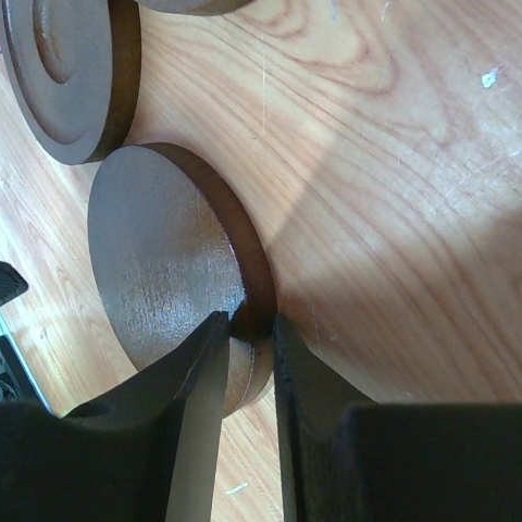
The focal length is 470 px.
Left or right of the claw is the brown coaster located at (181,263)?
Left.
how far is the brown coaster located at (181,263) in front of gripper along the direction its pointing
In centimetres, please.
Around 2.3 centimetres.
